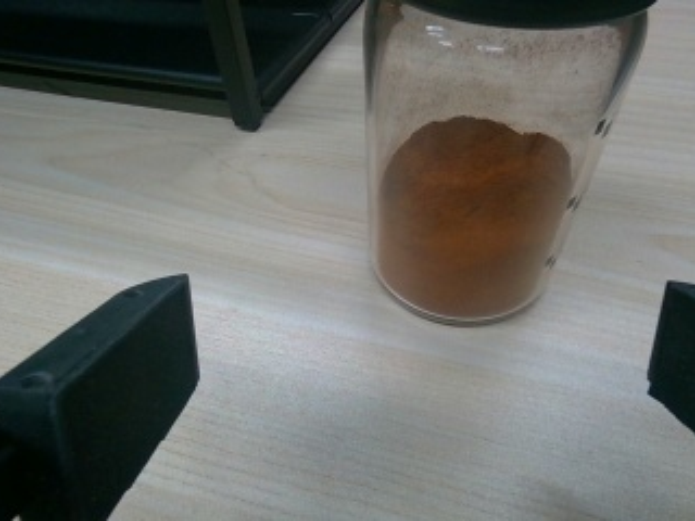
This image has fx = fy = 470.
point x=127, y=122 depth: 28.7 cm
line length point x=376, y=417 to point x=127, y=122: 23.6 cm
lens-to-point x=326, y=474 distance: 14.1 cm
